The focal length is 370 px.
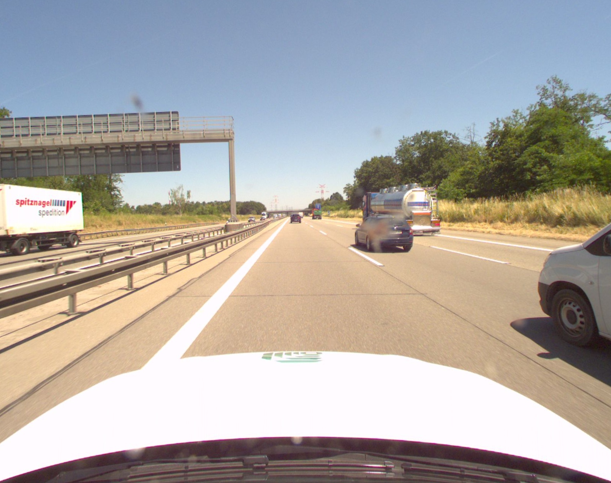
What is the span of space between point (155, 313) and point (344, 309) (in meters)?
2.97

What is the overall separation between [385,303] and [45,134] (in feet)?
101

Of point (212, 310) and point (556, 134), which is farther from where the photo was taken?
point (556, 134)

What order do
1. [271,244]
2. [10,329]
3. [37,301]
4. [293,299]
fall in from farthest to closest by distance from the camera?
[271,244] > [293,299] > [10,329] > [37,301]

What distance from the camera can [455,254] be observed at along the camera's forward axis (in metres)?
13.9

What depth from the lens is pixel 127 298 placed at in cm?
685

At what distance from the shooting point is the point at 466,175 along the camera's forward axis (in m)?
57.6

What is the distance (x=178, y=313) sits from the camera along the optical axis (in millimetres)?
5810

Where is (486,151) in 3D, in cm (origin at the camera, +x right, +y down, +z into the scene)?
(2611, -1304, 5435)

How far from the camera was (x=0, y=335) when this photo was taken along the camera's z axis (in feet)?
15.8

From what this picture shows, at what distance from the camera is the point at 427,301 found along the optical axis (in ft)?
21.6

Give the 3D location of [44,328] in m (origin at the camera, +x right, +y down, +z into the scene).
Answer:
(-3.60, 1.17, 5.05)

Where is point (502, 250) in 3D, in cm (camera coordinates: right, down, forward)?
(770, 31, 1504)

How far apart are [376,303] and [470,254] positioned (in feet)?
29.5

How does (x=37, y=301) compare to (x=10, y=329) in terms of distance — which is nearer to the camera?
(x=37, y=301)

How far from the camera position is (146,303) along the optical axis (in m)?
6.44

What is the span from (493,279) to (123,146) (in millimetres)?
26844

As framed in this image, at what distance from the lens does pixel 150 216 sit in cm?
6734

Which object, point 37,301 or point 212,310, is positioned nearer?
point 37,301

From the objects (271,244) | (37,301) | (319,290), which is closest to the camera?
(37,301)

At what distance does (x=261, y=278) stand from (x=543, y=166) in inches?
1528

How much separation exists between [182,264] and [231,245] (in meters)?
7.09

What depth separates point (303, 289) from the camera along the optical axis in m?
7.59
